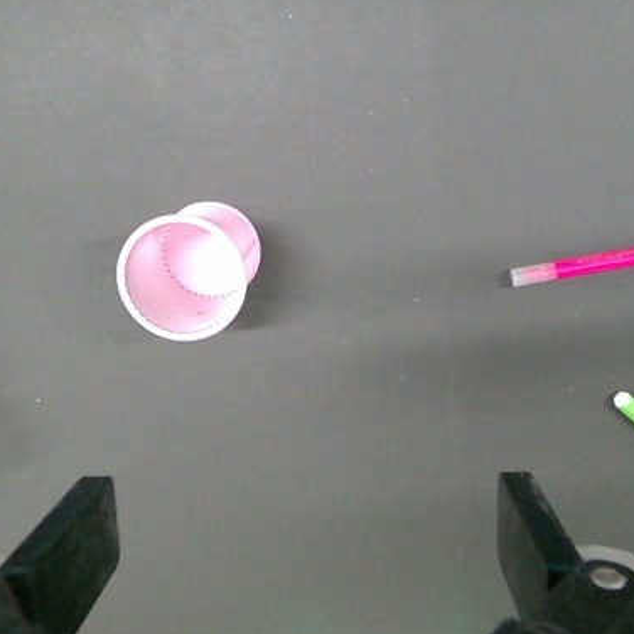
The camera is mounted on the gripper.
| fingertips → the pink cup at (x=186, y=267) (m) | 0.404 |
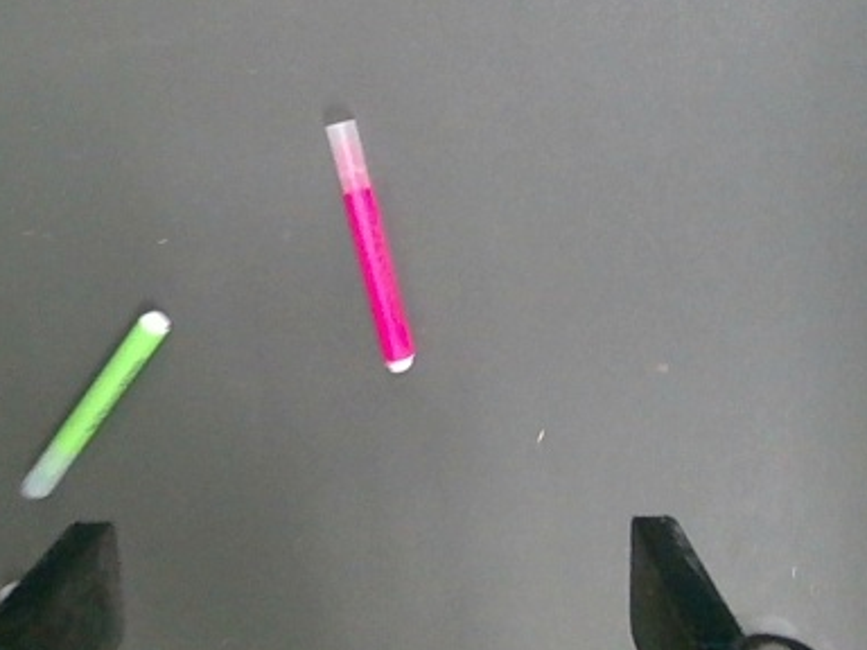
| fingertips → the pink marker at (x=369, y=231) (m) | 0.297 |
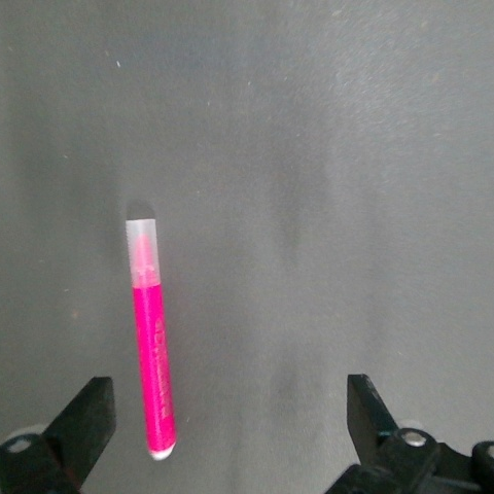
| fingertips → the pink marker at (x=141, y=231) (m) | 0.100 |
